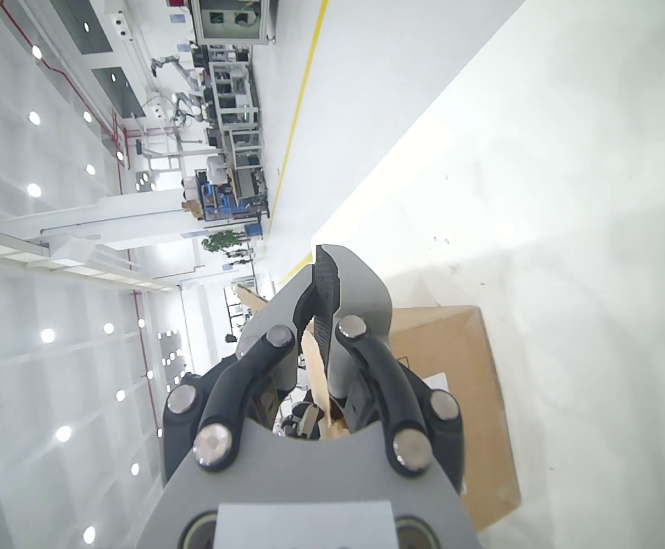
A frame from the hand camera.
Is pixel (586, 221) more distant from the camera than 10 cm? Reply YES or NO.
YES
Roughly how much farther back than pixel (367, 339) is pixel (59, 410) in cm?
408.7 cm
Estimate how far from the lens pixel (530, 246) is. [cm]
23.2 cm
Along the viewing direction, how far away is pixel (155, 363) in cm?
716.5 cm
